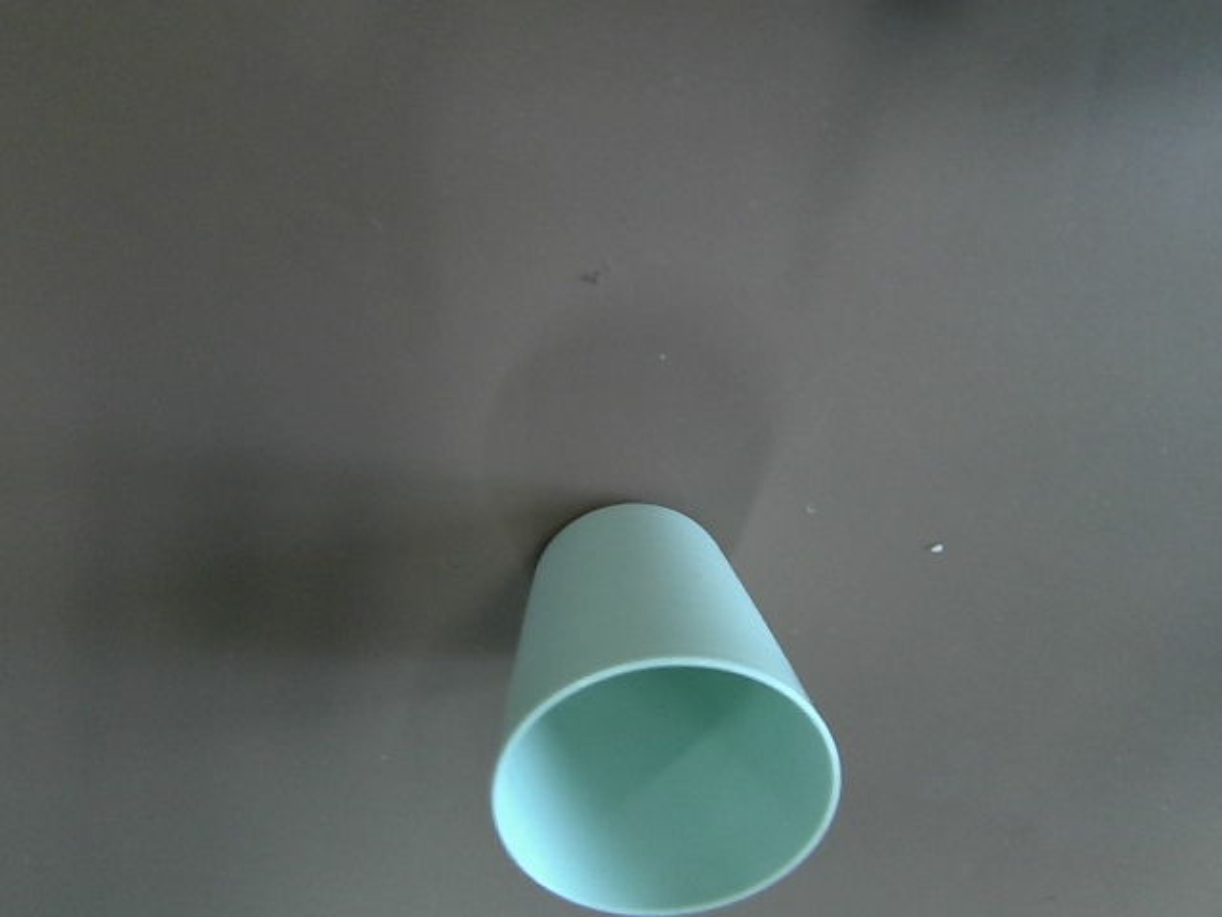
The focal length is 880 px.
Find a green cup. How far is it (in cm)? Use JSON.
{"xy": [659, 765], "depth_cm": 23.5}
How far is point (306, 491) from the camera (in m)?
0.242
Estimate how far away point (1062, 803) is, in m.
0.326
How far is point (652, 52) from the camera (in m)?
0.200
